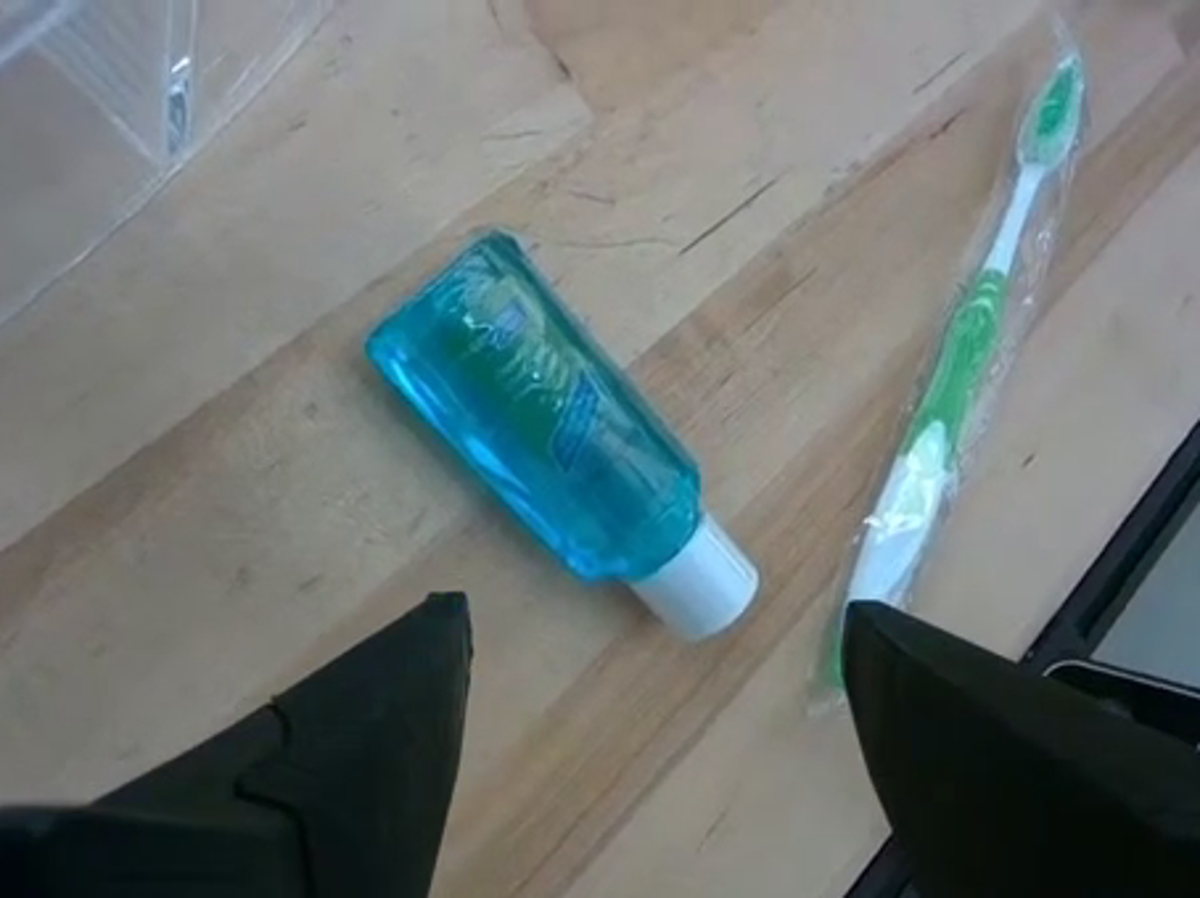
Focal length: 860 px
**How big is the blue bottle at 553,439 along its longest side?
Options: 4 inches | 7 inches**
4 inches

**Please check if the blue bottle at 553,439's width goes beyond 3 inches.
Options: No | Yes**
No

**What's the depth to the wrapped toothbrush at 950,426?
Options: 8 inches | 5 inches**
8 inches

